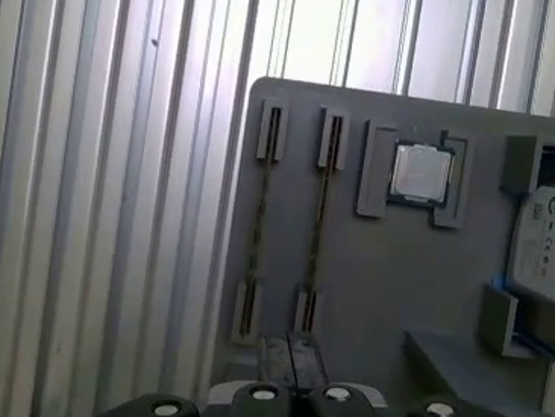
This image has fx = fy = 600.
From where this photo was taken, how far away is point (531,109)?
Answer: 37.7 cm
Checking: how far is point (184,360) from my camera right now?
Answer: 38.4 cm
Measure how far point (287,15) and point (531,109) are from each other.
Answer: 16.3 cm
Quick one: depth of point (554,203)?
Answer: 33.3 cm
